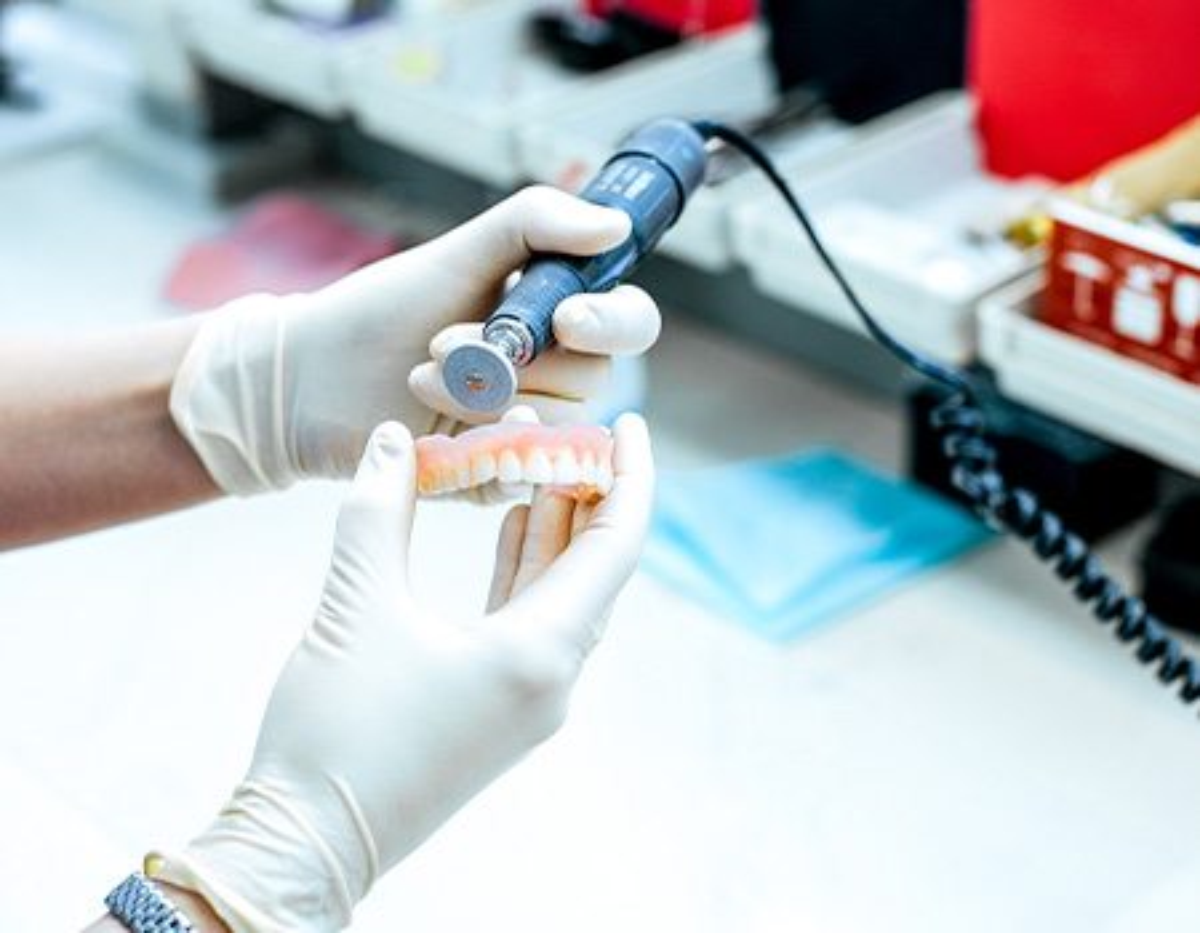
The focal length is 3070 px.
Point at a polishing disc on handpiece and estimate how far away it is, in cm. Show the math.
Location: (481, 377)
Endpoints: (446, 355), (510, 398)
Size in pixels = sqrt((510 - 446)^2 + (398 - 355)^2) = 77 px
Physical size: about 2.3 cm
Distance = focal length * physical size / size in pixels = 3070 * 2.3 / 77 = 91.7 cm
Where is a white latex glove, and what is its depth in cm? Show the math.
Location: (385, 347)
Endpoints: (177, 422), (625, 235)
Size in pixels = sqrt((625 - 177)^2 + (422 - 235)^2) = 485 px
Physical size: about 17.0 cm
Distance = focal length * physical size / size in pixels = 3070 * 17.0 / 485 = 107.6 cm
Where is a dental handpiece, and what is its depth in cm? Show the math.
Location: (558, 278)
Endpoints: (457, 401), (694, 129)
Size in pixels = sqrt((694 - 457)^2 + (401 - 129)^2) = 361 px
Physical size: about 11.8 cm
Distance = focal length * physical size / size in pixels = 3070 * 11.8 / 361 = 100.3 cm
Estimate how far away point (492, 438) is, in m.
0.931
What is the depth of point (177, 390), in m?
1.101
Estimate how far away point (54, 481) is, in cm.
111.2
